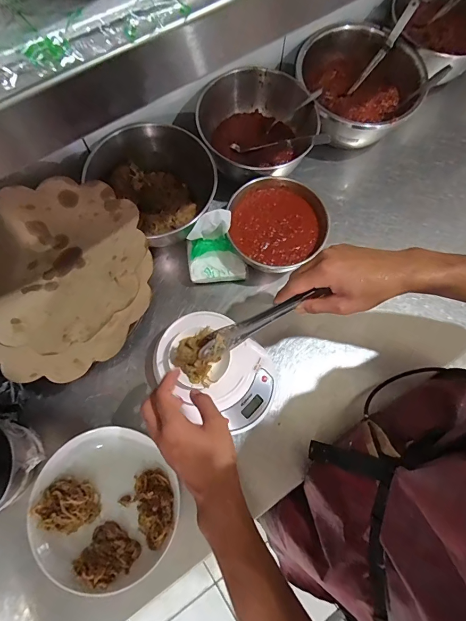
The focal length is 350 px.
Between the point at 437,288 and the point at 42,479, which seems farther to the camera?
the point at 42,479

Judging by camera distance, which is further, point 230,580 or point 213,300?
point 213,300

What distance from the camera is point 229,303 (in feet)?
2.042

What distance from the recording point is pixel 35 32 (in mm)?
188

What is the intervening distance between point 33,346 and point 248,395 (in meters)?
0.302

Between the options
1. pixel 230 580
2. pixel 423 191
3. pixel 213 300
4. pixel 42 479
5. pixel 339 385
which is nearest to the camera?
pixel 230 580

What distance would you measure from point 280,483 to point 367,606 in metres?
0.452

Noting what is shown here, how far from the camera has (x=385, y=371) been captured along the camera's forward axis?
761mm

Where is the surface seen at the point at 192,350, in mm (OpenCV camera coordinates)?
(-54, 53, 473)

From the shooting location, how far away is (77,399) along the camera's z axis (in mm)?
586

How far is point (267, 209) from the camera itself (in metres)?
0.605

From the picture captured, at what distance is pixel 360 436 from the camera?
1.407ft

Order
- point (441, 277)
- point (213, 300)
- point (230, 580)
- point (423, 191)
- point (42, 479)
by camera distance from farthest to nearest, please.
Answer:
point (423, 191)
point (213, 300)
point (42, 479)
point (441, 277)
point (230, 580)

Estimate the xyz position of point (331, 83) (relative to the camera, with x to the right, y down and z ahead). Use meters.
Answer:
(0.198, -0.458, 0.711)

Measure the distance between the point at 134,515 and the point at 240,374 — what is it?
0.249 m

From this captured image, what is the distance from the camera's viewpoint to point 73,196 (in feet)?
1.687

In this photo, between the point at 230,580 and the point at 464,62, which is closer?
the point at 230,580

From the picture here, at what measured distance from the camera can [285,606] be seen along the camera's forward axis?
314 millimetres

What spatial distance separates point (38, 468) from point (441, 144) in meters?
0.945

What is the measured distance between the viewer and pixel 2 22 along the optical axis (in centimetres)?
19.9

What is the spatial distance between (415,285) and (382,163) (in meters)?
0.434

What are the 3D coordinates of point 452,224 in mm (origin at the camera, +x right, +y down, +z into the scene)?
(417, -163, 669)

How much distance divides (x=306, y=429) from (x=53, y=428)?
571mm
